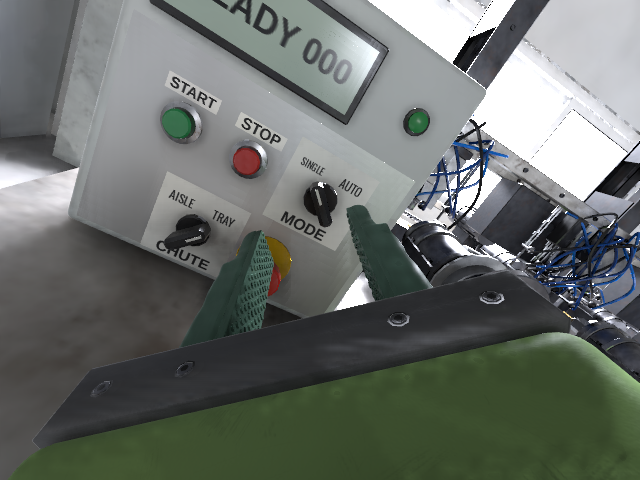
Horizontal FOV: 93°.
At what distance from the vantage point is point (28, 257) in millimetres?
233

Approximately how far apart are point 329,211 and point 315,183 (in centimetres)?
2.6

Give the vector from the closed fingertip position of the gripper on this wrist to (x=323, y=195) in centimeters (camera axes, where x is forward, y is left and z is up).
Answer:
(5.8, -1.0, 3.4)

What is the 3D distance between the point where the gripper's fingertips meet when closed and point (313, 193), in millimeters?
66

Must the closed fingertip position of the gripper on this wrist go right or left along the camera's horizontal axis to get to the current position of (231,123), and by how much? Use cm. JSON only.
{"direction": "left", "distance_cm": 6.5}

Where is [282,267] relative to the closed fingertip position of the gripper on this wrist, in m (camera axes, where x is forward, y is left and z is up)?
(0.113, 0.030, -0.029)

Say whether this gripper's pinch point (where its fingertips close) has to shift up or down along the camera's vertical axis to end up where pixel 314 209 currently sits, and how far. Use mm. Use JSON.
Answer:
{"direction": "up", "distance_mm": 25}

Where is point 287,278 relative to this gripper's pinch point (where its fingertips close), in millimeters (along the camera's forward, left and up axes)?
(120, 26, -41)

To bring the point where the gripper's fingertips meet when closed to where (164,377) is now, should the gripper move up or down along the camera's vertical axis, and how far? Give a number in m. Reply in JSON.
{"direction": "down", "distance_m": 0.034}

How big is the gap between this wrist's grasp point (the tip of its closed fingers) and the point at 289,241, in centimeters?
10.6

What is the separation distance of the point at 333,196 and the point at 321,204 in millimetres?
25

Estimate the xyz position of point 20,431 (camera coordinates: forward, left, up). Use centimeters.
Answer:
(15.0, 14.9, -9.5)

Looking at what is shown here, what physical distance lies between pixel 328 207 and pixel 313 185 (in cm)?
2.2

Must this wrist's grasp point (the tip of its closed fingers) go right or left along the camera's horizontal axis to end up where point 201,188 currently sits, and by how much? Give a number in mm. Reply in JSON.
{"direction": "left", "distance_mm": 97}

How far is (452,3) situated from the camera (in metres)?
2.212

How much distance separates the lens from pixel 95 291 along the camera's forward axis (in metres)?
0.239

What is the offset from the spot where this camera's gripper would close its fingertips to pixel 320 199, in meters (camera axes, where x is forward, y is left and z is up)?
(0.057, -0.007, 0.030)

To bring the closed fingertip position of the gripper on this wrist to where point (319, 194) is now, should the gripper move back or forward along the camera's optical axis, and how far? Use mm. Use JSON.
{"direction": "forward", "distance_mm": 56}

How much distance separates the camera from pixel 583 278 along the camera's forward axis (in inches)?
26.36

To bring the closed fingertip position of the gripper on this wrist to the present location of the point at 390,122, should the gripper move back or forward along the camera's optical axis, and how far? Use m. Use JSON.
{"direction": "forward", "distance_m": 0.064}
